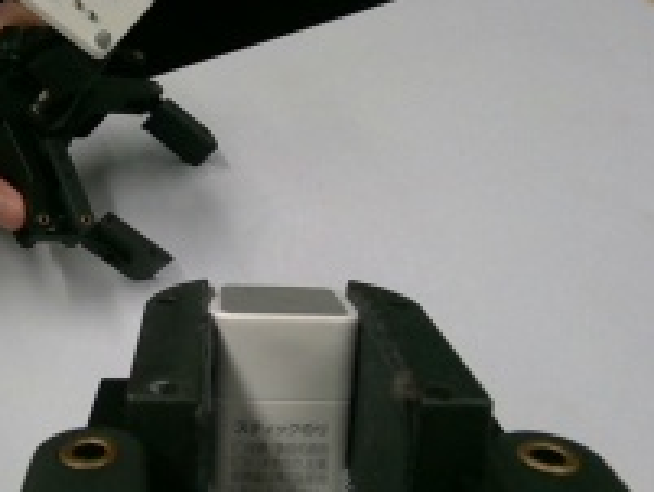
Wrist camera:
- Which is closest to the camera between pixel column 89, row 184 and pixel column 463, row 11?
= pixel column 89, row 184
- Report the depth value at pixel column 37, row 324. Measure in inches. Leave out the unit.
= 12.9
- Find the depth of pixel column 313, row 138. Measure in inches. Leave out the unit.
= 16.9
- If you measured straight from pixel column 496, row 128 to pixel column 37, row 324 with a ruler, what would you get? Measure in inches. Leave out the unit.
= 10.9
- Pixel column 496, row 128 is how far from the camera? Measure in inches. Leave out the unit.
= 16.9
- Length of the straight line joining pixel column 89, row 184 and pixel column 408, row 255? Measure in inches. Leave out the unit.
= 7.5
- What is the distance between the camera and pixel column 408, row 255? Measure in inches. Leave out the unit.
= 14.2
